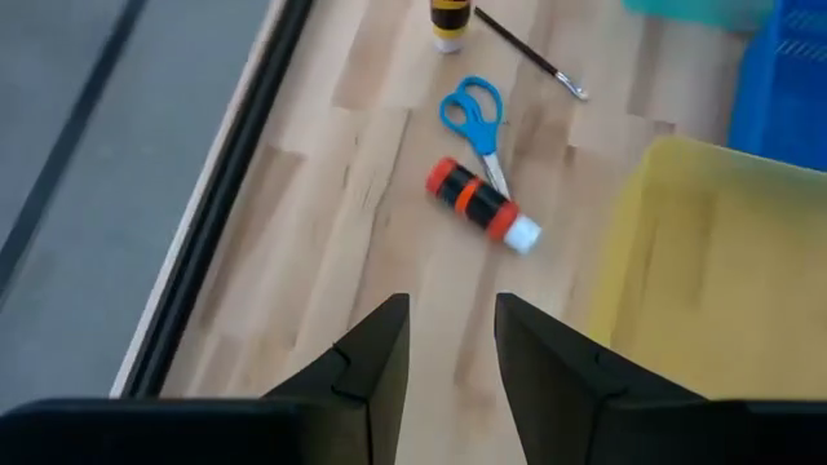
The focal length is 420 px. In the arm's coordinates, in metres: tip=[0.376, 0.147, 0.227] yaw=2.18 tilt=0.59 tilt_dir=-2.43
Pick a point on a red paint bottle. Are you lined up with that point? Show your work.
Red paint bottle: pixel (481, 206)
Going straight down, the gripper lands at: (452, 329)
Error right in the image: about 0.025 m
Error up in the image: about 0.095 m
Image right, in the arm's axes = (cos(yaw), sin(yaw)) = (cos(2.18), sin(2.18)) = (-0.572, 0.820)
Image up, in the arm's axes = (-sin(yaw), cos(yaw)) = (-0.820, -0.572)
Move = error right * image right + error up * image up = 0.025 * (-0.572, 0.820) + 0.095 * (-0.820, -0.572) = (-0.092, -0.034) m
Target = tip + move = (0.376, 0.147) + (-0.092, -0.034) = (0.284, 0.113) m
Distance to move = sqrt((-0.092)^2 + (-0.034)^2) = 0.098 m
Lined up (within 0.02 m)? 0.098 >= 0.02, so no
